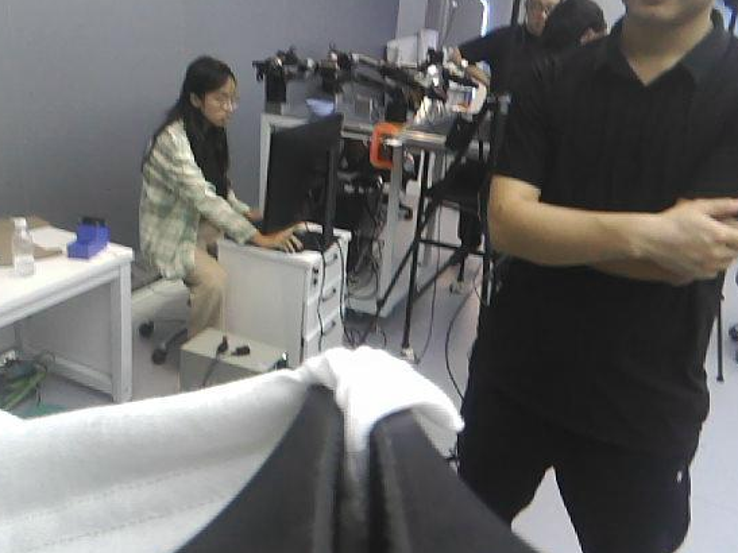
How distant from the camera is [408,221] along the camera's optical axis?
9.951 ft

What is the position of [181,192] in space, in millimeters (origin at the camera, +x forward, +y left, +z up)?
(2216, 630, 284)

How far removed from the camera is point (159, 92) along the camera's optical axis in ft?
9.930

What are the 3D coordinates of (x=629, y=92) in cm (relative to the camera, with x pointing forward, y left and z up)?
(96.1, -37.0, 26.3)

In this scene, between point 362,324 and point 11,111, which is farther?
point 362,324

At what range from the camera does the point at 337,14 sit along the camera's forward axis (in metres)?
4.282

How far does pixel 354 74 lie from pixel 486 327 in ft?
5.977

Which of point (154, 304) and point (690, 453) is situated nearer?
point (690, 453)

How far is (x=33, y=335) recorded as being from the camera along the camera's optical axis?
275.3 cm

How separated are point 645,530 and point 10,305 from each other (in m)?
1.768

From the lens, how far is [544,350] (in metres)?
1.152

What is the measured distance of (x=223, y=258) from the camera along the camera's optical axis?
2545 millimetres

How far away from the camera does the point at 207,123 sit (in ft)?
7.388

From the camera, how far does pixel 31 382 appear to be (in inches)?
102.73

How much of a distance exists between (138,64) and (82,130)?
0.404 m

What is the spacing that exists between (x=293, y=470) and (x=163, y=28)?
320.3cm

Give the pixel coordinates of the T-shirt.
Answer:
(78, 502)

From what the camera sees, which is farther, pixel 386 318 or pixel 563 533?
pixel 386 318
